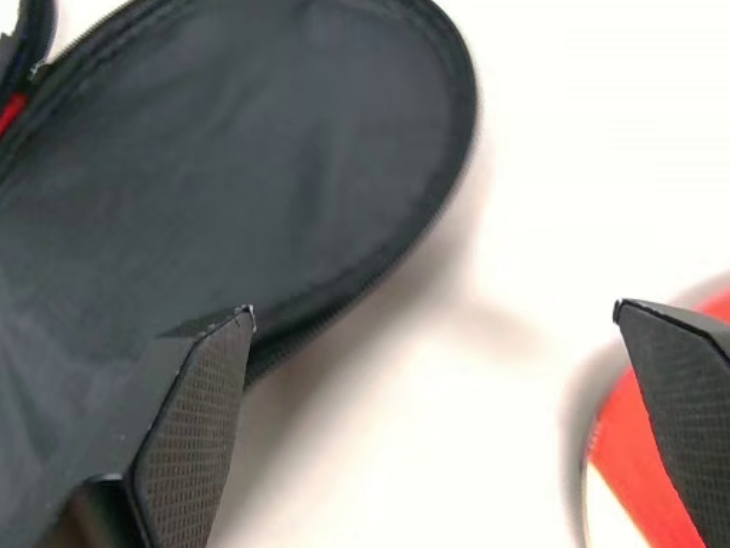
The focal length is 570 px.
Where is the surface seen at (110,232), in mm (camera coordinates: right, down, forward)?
(-92, -15, 206)

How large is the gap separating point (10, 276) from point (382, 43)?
0.17m

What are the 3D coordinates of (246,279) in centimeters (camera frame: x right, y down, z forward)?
(-4.0, 0.2, 19.3)

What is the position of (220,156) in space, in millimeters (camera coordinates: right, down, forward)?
(-55, -45, 216)

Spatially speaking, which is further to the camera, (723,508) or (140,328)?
(140,328)

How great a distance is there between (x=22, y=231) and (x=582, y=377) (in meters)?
0.21

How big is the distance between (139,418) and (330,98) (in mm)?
178

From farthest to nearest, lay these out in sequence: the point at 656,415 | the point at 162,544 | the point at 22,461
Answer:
the point at 22,461, the point at 656,415, the point at 162,544

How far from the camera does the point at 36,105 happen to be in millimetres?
230

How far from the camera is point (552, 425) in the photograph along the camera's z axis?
7.12 inches

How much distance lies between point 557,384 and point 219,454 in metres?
0.13

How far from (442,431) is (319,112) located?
12.7cm

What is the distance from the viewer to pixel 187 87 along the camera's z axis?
23.1cm

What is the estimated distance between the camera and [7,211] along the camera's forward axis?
214mm

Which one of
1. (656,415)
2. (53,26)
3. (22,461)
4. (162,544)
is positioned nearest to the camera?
(162,544)

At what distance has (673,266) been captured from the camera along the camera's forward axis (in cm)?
20.1

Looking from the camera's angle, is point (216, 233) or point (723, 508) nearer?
point (723, 508)

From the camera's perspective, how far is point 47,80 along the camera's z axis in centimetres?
23.3

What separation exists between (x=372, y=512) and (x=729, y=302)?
13.3 centimetres

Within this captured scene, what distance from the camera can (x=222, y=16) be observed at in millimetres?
244

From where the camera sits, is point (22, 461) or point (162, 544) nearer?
point (162, 544)

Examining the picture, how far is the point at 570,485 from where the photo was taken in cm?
17.3

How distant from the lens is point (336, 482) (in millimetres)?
177
